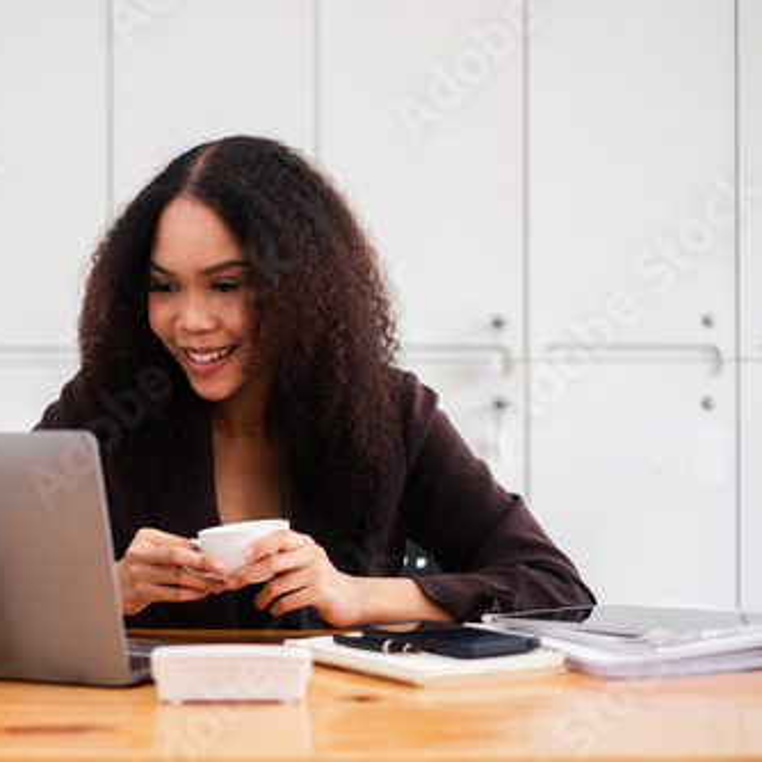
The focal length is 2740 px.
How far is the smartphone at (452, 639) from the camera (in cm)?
212.7
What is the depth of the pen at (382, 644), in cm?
213.7
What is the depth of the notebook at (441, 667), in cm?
208.4
